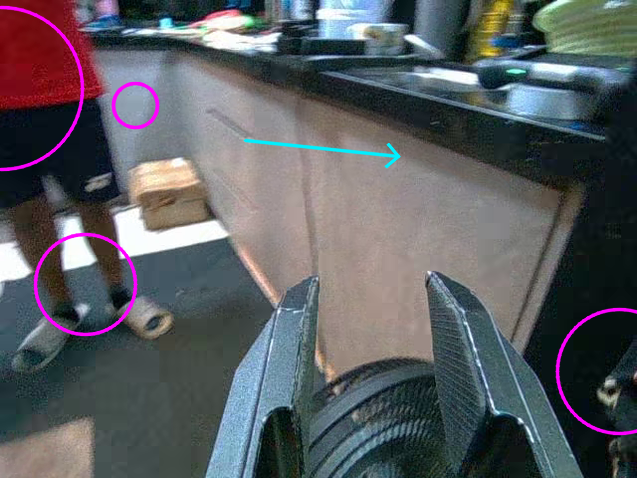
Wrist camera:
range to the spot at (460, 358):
8 centimeters
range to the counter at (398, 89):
58 centimeters
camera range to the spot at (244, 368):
8 centimeters
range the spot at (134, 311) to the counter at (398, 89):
104 centimeters
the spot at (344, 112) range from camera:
73 centimeters
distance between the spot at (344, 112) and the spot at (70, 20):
68 centimeters
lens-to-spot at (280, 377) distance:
7 centimeters
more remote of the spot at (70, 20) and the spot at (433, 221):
the spot at (70, 20)
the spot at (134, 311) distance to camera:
125 centimeters
